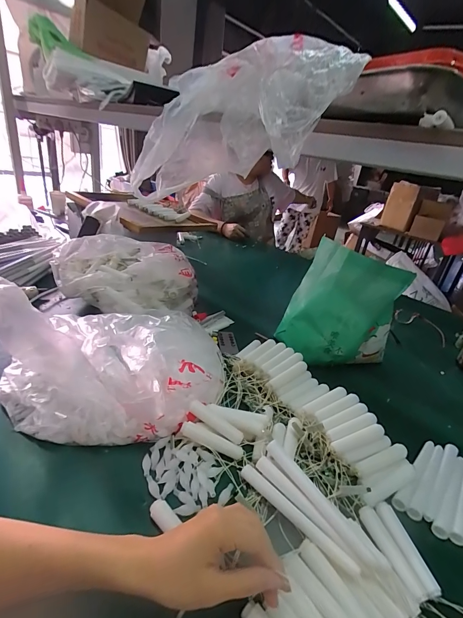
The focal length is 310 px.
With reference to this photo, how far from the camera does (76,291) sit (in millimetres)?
691

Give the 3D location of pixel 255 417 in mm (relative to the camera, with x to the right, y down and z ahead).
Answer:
(35, 157, 454)

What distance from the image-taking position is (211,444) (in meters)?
0.434

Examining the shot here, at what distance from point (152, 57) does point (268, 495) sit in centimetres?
113.3

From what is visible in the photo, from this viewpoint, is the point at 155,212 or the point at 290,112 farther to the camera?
the point at 155,212

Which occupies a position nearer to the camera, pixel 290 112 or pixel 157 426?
pixel 290 112

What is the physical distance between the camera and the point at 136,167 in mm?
522

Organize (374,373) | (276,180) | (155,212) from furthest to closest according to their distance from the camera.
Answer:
(276,180) > (155,212) > (374,373)

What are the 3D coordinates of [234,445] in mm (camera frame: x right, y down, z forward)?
(5, 188, 433)

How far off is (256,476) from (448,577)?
220mm

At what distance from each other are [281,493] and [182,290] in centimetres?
45.9

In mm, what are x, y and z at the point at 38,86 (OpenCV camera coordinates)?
(-555, -639, 902)

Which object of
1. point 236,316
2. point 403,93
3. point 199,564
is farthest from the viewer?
point 236,316

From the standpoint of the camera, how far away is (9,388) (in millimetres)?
452

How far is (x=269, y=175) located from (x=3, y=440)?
61.73 inches

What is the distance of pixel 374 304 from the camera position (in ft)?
1.802

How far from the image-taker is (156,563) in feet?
0.849

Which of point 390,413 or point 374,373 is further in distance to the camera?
point 374,373

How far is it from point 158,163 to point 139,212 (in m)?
0.666

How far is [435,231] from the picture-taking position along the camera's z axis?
7.252 ft

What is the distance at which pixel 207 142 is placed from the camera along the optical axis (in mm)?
556

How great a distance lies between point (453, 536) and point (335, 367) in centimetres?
32.8

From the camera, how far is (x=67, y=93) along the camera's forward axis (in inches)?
33.26
